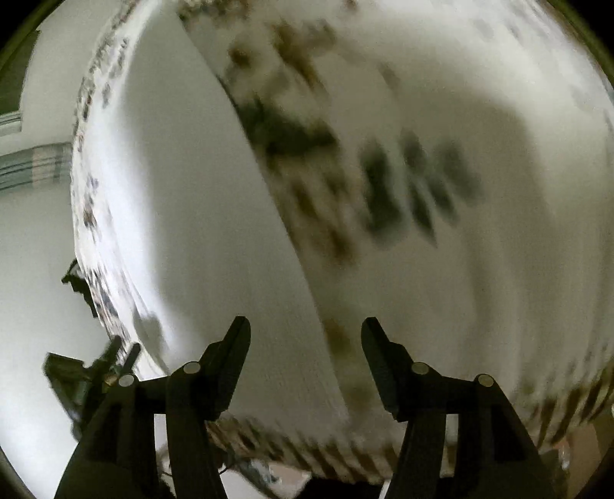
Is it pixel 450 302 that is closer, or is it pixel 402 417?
pixel 402 417

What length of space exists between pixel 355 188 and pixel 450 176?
0.05 metres

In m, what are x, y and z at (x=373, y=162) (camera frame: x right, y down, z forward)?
(0.035, -0.049, 0.113)

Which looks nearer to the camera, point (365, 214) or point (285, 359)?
point (365, 214)

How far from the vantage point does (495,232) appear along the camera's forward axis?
3.59 inches

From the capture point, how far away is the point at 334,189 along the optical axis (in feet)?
0.41

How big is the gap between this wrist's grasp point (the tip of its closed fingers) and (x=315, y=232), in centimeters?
5.0

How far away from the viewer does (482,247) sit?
9.6 cm

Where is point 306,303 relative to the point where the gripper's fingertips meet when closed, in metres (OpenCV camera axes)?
(-0.002, -0.006, 0.019)

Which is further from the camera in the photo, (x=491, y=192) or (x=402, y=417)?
(x=491, y=192)

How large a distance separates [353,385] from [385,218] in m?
0.12

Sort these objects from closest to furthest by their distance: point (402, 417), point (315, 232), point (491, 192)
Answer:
point (402, 417) < point (491, 192) < point (315, 232)

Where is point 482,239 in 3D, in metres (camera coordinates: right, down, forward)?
(0.090, -0.008, 0.095)

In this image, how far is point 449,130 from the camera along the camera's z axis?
9.1 cm

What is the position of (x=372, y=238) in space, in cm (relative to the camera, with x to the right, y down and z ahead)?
(3.5, -0.9, 12.2)

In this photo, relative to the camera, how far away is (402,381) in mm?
69

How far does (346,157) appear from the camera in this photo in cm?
11.9

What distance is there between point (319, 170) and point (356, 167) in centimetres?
2.2

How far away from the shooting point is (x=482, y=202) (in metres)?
0.09

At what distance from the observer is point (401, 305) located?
4.78 inches

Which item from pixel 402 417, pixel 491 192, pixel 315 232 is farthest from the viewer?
pixel 315 232

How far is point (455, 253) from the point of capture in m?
0.10

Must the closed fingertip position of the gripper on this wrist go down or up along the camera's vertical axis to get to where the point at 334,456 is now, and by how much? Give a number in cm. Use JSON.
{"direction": "down", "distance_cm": 16.8}

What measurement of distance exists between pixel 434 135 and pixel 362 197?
0.173 feet

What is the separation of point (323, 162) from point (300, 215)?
0.111 feet

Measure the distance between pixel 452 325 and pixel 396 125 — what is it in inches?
4.44

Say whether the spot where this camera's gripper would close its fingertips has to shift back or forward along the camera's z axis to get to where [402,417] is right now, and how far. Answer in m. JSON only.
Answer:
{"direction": "back", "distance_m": 0.068}
